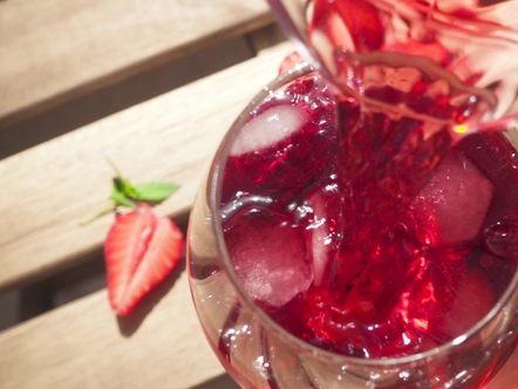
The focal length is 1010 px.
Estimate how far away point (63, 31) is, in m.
0.334
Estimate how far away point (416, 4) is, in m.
0.231
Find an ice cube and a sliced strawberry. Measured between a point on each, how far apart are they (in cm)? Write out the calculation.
Ice cube: pixel (268, 256), depth ≈ 24.1 cm
Sliced strawberry: pixel (140, 256), depth ≈ 30.0 cm
Offset in the image plane ≈ 4.3 cm
Depth offset = 30.0 - 24.1 = 5.9 cm
Straight-line distance = sqrt(offset in the image plane^2 + depth offset^2) = sqrt(4.3^2 + 5.9^2) = 7.3 cm
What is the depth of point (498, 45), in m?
0.219
